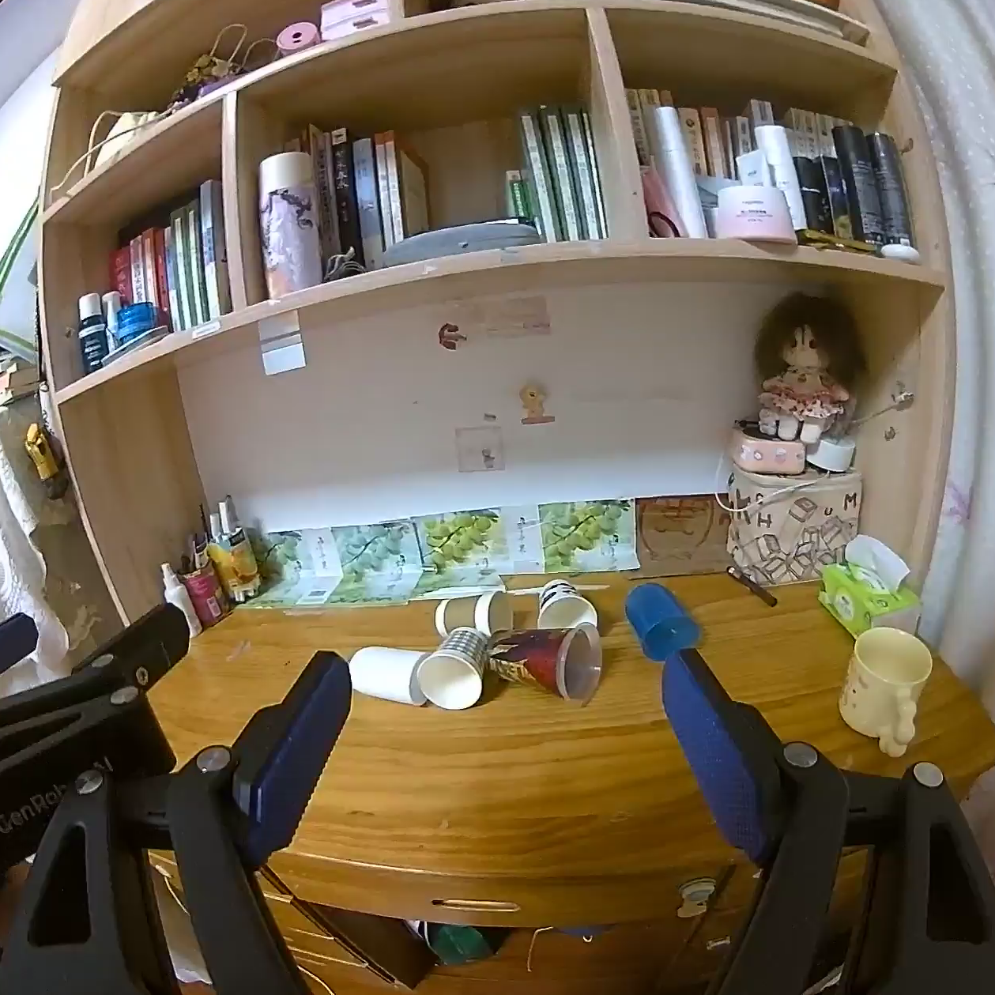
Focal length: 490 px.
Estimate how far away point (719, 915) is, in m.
0.354
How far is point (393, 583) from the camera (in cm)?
80.4
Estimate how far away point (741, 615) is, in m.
0.595
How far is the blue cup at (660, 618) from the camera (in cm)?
57.2
